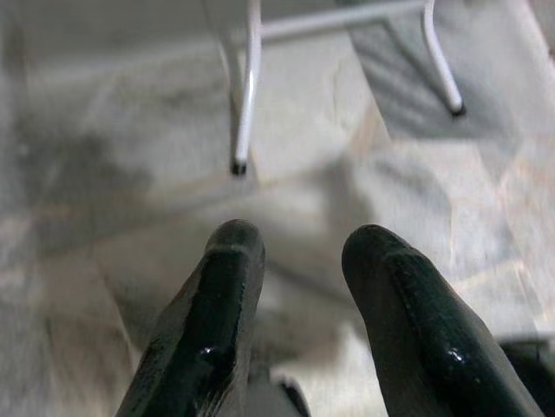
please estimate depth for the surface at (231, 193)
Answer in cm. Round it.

66

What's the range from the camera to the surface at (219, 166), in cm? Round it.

67

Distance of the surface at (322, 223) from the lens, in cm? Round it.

68

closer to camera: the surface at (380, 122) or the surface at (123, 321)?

surface at (123, 321)

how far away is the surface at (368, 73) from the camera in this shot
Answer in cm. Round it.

76

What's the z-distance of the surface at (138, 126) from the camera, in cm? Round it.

67

